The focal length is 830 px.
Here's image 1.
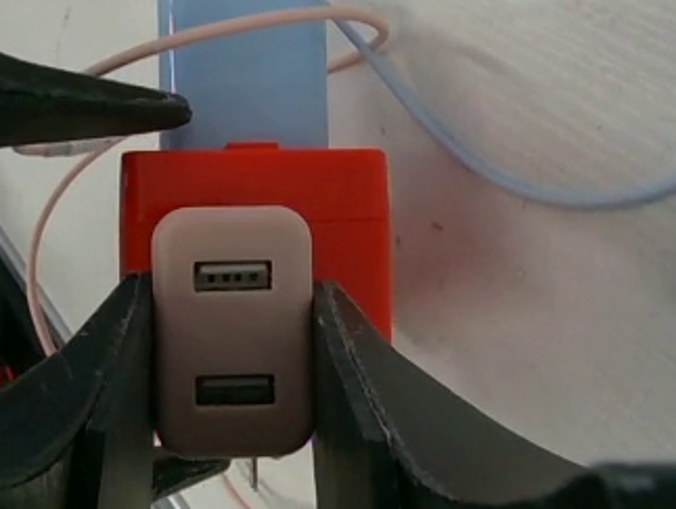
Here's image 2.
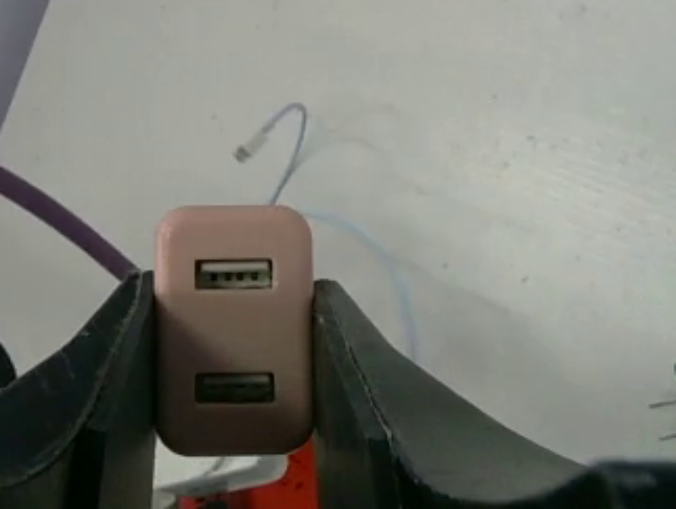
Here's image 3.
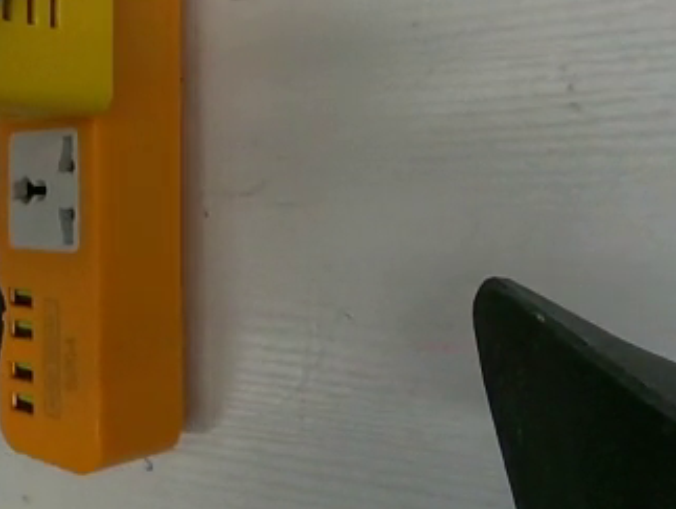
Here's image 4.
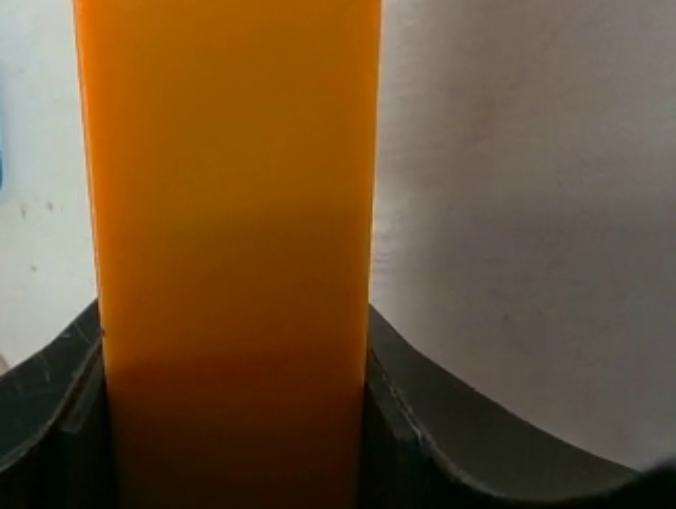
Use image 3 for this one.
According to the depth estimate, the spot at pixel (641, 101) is 21.1cm from the camera.
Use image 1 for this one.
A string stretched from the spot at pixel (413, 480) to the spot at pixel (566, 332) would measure 15.9cm.
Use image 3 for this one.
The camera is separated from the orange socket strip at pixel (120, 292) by 21.6cm.
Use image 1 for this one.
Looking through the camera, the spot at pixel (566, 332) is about 21.3cm away.
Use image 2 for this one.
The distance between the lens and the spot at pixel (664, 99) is 38.4cm.
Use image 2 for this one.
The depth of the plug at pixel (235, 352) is 12.9cm.
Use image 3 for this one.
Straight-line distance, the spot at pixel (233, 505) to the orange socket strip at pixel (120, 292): 7.9cm.
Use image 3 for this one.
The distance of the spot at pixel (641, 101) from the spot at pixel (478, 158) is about 4.2cm.
